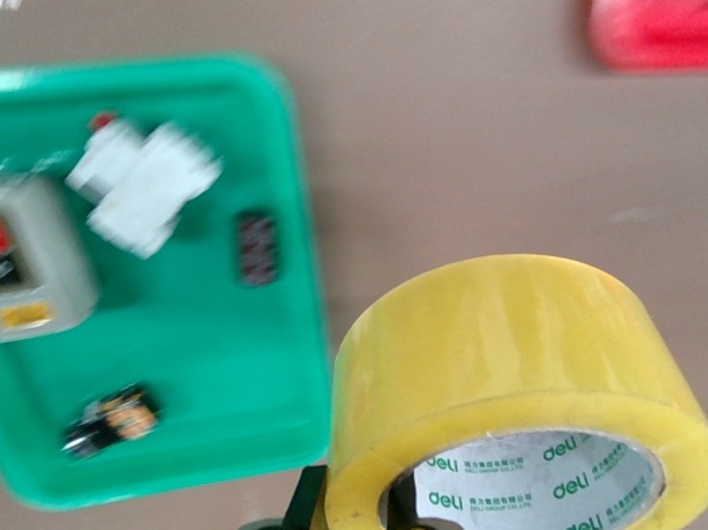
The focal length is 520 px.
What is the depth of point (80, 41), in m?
0.32
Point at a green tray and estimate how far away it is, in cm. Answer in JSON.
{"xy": [229, 354], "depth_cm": 43.4}
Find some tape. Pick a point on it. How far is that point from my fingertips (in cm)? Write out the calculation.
Where the fingertips would meet: pixel (358, 496), depth ~ 16.4 cm
Tape: pixel (511, 379), depth ~ 11.2 cm
Forward = object depth - fingertip depth = 11.2 - 16.4 = -5.2 cm
Right of the fingertips ~ 3.6 cm
Down from the fingertips ~ -4.5 cm
Straight-line distance = sqrt(forward**2 + right**2 + down**2) = sqrt((-5.2)**2 + 3.6**2 + (-4.5)**2) = 7.8 cm
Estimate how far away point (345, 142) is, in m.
0.38
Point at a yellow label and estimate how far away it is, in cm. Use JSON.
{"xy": [28, 316], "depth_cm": 33.8}
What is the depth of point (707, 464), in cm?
13.0
